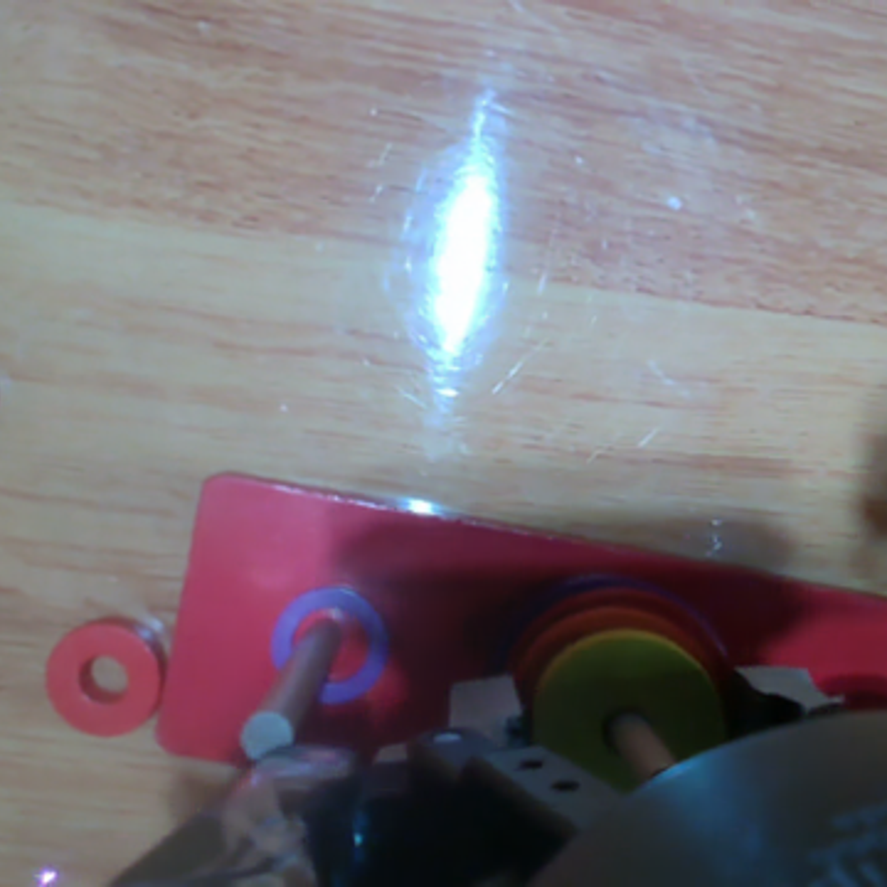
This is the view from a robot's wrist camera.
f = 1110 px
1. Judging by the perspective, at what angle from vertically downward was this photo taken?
2 deg.
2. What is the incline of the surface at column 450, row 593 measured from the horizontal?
1 deg.
